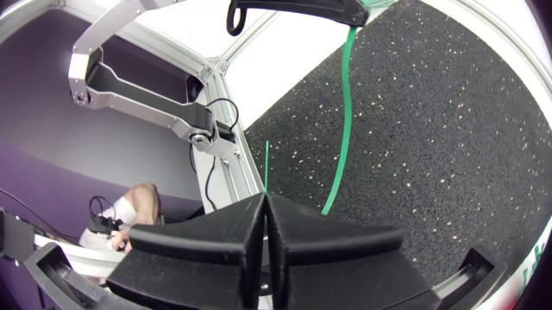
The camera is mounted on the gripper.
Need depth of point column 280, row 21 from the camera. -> 586 mm
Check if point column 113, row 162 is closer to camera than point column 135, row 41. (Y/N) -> N
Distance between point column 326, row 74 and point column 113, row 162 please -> 1440 mm
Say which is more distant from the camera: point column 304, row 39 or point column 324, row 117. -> point column 304, row 39
